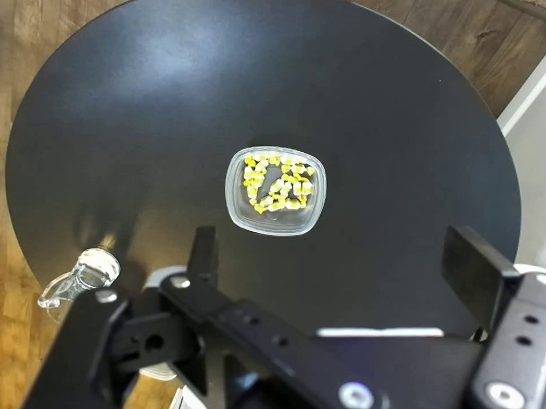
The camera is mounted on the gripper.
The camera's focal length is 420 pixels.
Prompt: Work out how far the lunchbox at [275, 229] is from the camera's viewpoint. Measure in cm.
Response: Around 79.6 cm.

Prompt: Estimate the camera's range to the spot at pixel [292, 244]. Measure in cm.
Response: Around 85.0 cm.

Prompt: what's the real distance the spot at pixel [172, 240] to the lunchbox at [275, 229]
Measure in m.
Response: Around 0.231 m.

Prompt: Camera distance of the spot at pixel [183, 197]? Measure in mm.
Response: Around 812 mm.

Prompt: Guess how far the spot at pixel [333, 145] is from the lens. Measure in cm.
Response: Around 73.0 cm.

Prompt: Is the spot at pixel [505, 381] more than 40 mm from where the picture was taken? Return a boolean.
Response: True

